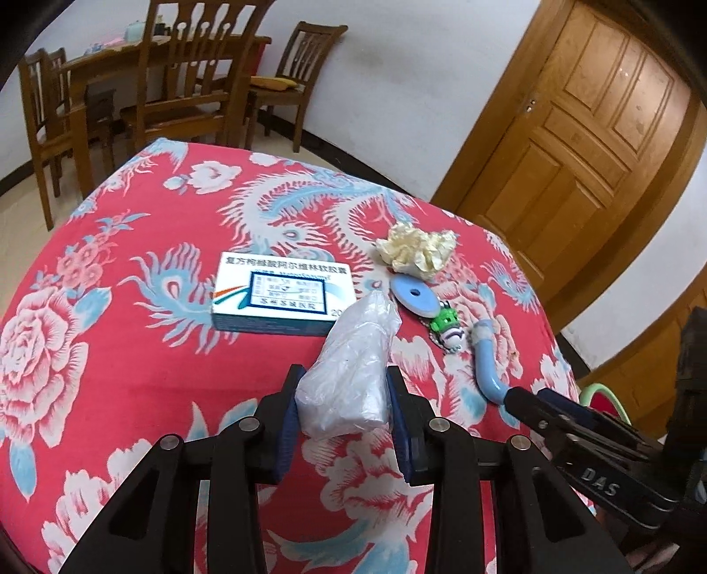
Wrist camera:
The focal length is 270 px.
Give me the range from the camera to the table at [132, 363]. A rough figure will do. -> The camera is 12 cm from the table at [132, 363].
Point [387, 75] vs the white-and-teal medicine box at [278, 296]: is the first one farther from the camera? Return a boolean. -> true
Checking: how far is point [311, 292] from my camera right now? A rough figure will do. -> Approximately 17 cm.
